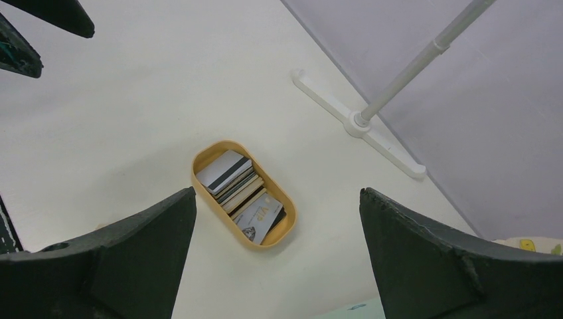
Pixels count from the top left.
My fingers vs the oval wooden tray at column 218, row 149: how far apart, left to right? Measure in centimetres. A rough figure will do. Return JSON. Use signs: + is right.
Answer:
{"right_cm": -10}
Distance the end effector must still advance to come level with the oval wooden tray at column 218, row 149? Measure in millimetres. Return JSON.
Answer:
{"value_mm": 244}
